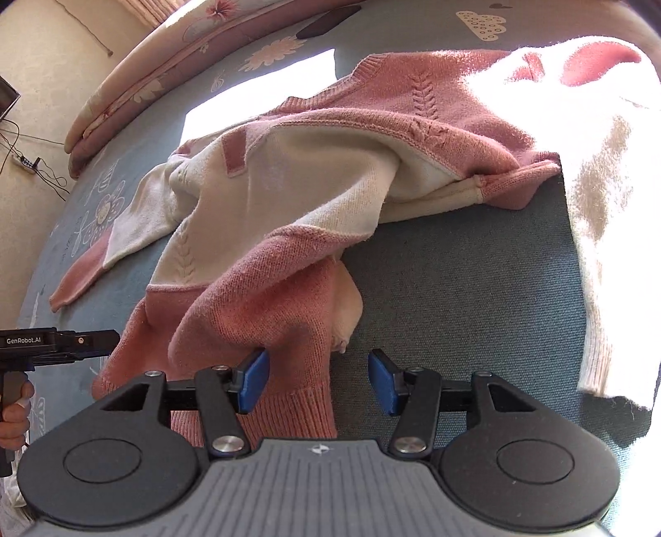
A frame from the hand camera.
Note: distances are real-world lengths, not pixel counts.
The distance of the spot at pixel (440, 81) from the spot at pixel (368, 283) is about 21.1 cm.
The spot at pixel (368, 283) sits 19.9 cm from the camera.
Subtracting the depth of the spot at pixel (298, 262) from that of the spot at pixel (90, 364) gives 19.1 cm.
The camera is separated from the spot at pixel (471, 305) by 16.3 cm.
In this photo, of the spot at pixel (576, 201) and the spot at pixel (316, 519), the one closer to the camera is the spot at pixel (316, 519).
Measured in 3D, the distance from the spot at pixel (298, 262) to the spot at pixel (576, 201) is 17.8 cm.
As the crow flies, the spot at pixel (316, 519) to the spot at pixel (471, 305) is 15.3 cm.
